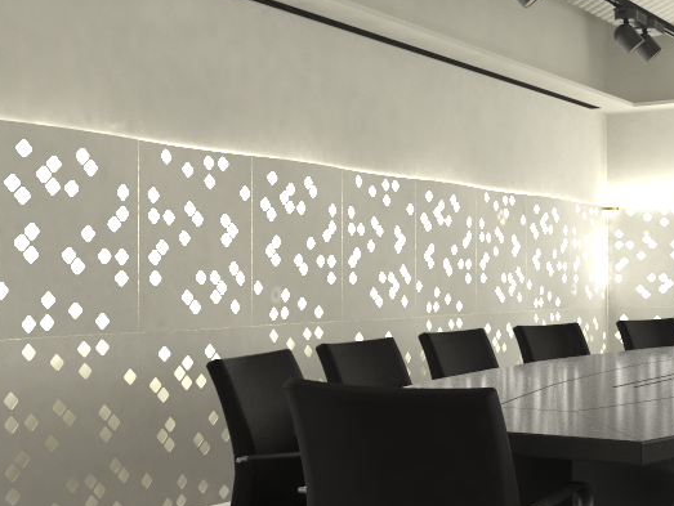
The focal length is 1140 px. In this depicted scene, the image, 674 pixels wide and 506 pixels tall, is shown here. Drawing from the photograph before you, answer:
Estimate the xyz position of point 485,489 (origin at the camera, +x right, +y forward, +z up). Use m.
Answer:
(0.24, 1.84, -0.39)

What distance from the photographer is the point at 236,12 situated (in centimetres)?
443

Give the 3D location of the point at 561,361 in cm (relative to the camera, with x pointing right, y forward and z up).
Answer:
(75, 379, -36)

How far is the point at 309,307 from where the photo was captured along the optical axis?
4.71m

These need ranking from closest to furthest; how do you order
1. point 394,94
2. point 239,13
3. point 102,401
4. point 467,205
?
point 102,401 < point 239,13 < point 394,94 < point 467,205

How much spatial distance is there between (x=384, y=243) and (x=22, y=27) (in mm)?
2050

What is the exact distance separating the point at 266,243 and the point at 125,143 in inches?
31.9

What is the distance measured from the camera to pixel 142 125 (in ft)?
13.2

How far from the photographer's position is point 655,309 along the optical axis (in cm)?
708

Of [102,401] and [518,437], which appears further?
[102,401]

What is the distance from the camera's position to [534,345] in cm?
434

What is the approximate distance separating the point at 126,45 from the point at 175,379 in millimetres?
1160

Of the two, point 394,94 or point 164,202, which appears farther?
point 394,94

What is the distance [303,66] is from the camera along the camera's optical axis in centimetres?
478

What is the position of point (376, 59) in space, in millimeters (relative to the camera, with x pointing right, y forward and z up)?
(184, 5228, 881)

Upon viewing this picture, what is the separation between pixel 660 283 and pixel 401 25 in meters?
3.04

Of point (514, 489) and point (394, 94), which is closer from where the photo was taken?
point (514, 489)

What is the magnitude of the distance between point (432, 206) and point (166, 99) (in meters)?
1.75

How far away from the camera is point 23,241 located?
3590 millimetres

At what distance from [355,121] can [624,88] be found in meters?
2.98

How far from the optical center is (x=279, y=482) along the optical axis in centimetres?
269

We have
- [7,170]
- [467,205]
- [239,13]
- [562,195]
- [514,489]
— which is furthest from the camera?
[562,195]

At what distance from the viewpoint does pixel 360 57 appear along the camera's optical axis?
5116mm
